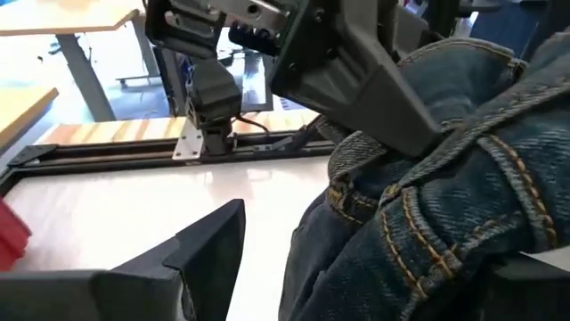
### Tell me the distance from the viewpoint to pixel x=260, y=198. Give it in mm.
500 mm

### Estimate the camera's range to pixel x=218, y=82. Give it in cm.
48.0 cm

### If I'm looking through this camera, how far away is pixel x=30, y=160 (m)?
0.571 m

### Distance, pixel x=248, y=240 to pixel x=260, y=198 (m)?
0.089 m

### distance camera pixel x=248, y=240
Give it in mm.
430 mm

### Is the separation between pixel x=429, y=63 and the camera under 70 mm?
No

